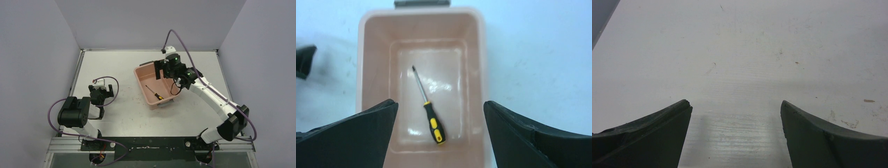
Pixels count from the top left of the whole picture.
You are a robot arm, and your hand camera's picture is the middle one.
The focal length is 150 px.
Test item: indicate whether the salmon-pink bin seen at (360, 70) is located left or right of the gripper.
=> left
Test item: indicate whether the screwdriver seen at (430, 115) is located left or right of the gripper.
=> left
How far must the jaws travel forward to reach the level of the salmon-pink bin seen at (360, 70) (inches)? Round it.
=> 4 inches
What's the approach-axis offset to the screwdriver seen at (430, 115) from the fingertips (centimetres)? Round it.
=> 9 centimetres
